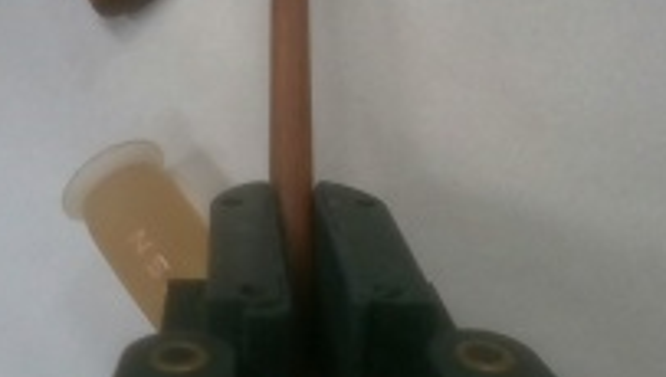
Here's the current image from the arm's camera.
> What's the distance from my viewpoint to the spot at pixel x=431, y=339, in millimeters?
The spot at pixel x=431, y=339 sits about 71 millimeters away.
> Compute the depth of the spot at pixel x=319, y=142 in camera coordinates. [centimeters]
12.7 centimeters or so.
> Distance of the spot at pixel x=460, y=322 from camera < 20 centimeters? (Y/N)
Y
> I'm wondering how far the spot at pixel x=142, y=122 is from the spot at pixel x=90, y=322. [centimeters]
Roughly 4.2 centimeters in a straight line.
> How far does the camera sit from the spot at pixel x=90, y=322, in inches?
Maybe 5.4 inches.
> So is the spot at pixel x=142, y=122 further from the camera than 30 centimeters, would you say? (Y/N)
N
